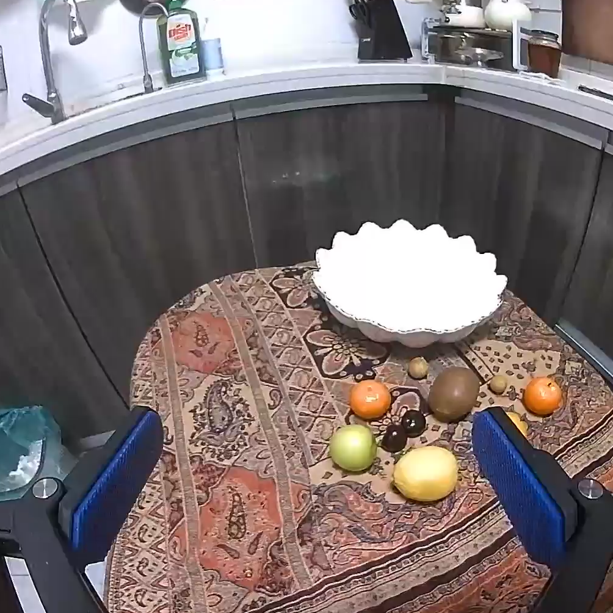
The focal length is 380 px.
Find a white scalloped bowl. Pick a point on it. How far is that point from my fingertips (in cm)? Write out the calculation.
Where the fingertips would meet: pixel (316, 400), depth ~ 13.1 cm
White scalloped bowl: pixel (418, 288), depth ~ 58.9 cm
Ahead = object depth - fingertip depth = 58.9 - 13.1 = 45.8 cm
Right of the fingertips ~ 16.3 cm
Down from the fingertips ~ -5.7 cm
Distance = sqrt(ahead**2 + right**2 + down**2) = sqrt(45.8**2 + 16.3**2 + (-5.7)**2) = 48.9 cm
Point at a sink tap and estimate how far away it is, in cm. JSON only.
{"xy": [52, 106], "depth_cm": 69.9}
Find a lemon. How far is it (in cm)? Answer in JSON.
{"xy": [425, 475], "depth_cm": 30.7}
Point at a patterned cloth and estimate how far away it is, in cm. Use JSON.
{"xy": [255, 561], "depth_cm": 28.5}
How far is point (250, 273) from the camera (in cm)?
66.3
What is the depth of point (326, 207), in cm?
73.5
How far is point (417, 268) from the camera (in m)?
0.615
